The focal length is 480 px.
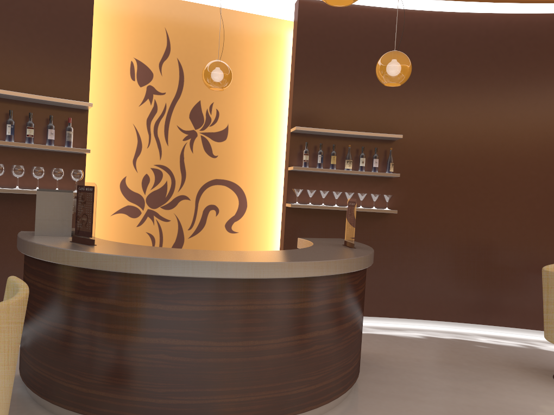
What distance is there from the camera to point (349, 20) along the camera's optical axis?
5671mm

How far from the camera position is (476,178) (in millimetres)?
5734

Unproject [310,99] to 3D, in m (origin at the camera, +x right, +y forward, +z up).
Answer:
(0.40, 5.64, 1.27)

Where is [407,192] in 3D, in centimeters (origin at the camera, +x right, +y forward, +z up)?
(156, 578, 18)

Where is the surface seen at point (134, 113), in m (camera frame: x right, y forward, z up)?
(-1.69, 5.75, 1.12)

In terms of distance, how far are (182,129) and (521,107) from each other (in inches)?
159

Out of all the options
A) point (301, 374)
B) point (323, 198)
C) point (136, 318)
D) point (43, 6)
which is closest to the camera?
point (136, 318)

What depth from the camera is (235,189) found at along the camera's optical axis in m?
6.20

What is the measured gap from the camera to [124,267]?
2808mm

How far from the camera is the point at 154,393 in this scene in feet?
9.37

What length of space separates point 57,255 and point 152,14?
3.82m

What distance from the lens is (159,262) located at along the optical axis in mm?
2784

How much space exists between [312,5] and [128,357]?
4.43 m

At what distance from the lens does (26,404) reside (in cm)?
322

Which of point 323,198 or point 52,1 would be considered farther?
point 323,198

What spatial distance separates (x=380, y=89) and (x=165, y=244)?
321cm

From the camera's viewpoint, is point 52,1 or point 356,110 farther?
point 356,110

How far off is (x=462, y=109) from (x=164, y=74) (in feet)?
11.8

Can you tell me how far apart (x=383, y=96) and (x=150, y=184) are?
3.00m

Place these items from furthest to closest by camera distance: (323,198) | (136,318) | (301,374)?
(323,198)
(301,374)
(136,318)

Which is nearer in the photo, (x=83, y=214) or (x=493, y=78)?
(x=83, y=214)

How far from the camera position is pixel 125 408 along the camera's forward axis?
9.44 ft

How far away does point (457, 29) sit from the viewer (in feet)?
18.8
